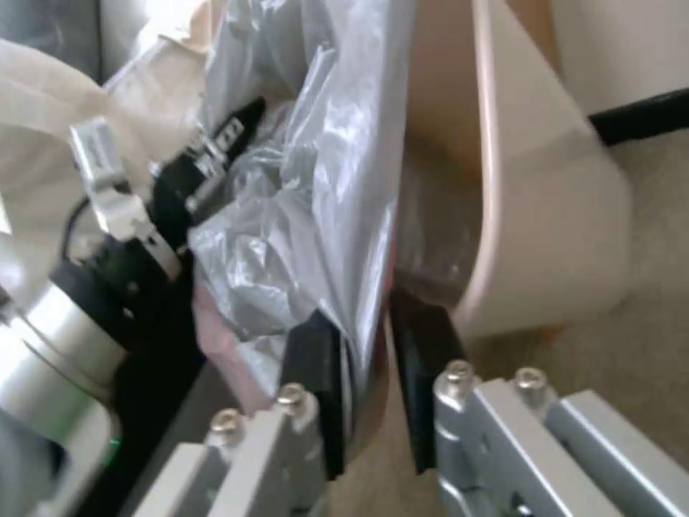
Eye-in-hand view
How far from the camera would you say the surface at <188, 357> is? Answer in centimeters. 55.9 cm
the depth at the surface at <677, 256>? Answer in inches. 17.0 in
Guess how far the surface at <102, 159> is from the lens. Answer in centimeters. 24.3 cm
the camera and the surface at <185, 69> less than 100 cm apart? yes
